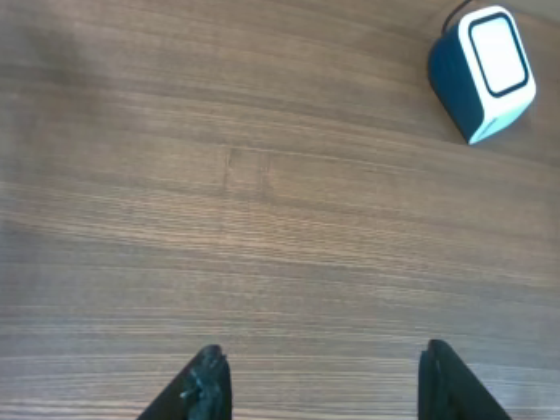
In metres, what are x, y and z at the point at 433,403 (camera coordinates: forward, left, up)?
(0.073, -0.022, -0.027)

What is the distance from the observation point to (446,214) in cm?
52.8

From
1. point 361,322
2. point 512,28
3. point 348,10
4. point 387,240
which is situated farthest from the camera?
point 348,10

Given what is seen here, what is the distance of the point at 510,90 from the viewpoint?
0.528 m

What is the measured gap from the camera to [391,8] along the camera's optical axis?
2.001 ft

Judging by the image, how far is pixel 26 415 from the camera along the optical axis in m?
0.377

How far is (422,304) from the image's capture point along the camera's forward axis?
485 millimetres

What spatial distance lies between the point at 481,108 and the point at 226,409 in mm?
507

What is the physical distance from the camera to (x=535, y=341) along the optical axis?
1.651ft

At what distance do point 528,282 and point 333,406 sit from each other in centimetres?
24.9

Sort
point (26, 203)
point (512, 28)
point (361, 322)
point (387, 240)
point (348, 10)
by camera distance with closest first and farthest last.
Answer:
point (26, 203) < point (361, 322) < point (387, 240) < point (512, 28) < point (348, 10)

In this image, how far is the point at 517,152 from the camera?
586 millimetres

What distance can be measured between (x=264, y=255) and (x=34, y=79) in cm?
24.8

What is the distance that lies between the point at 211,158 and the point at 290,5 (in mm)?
212

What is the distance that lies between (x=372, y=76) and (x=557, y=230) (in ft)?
0.887

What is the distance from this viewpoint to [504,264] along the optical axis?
0.525m

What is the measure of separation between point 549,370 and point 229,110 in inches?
15.87

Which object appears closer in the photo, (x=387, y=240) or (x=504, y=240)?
(x=387, y=240)

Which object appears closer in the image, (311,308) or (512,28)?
(311,308)

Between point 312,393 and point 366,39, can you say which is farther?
point 366,39

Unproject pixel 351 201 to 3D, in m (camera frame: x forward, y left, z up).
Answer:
(0.503, -0.070, 0.008)

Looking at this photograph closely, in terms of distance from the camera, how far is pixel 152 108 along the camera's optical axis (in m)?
0.482

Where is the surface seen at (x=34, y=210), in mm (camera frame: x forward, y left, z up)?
(424, 190, 0)
